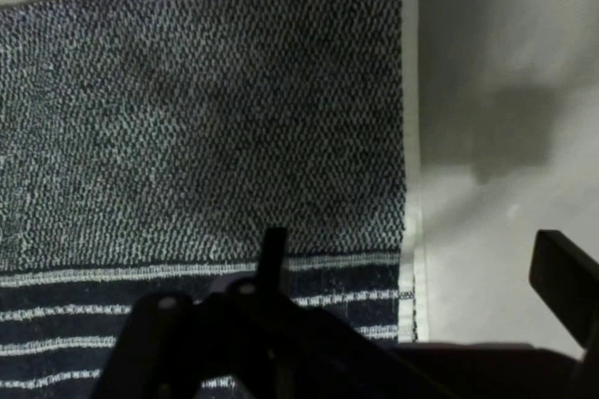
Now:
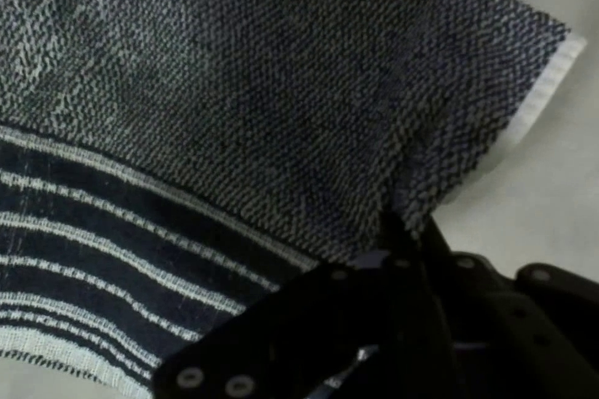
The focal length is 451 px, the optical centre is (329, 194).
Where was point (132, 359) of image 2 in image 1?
out of view
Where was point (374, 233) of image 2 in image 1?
moved
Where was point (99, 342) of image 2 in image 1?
out of view
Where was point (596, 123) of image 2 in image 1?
out of view
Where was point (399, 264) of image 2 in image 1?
on the gripper
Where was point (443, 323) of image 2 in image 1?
on the gripper
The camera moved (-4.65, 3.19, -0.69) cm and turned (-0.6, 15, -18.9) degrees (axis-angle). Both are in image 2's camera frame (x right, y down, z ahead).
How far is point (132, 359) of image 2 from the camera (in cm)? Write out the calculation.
Same point in image 1: out of view, so can't triangulate
Depth ≈ 21.0 cm
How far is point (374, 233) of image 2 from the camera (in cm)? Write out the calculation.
Same point in image 1: it moved, so can't triangulate
Depth ≈ 16.3 cm
